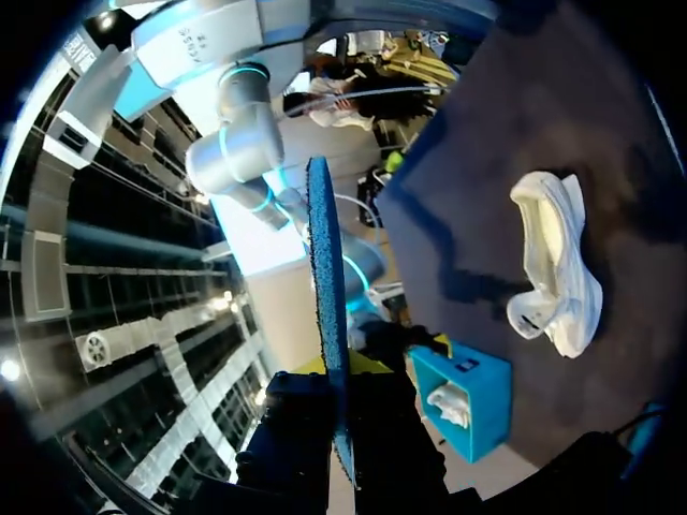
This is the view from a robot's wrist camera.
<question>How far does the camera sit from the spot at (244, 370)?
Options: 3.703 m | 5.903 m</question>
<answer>5.903 m</answer>
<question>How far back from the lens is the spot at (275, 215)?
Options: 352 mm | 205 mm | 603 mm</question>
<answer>603 mm</answer>
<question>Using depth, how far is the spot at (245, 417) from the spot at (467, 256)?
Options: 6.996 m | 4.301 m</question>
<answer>6.996 m</answer>
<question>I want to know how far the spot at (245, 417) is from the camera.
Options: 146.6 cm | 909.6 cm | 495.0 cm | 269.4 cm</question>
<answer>495.0 cm</answer>
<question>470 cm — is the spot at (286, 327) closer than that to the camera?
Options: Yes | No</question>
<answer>Yes</answer>
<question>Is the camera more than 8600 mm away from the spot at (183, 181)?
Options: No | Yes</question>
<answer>No</answer>
